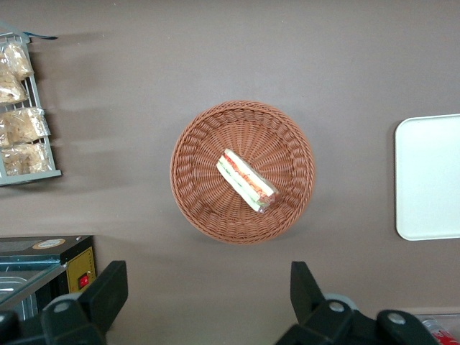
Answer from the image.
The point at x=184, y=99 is zero centimetres above the table.
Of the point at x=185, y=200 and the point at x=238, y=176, the point at x=238, y=176 is higher.
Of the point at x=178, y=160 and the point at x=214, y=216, the point at x=178, y=160 is higher.
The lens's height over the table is sixty-two centimetres.
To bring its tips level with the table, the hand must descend forty-six centimetres.
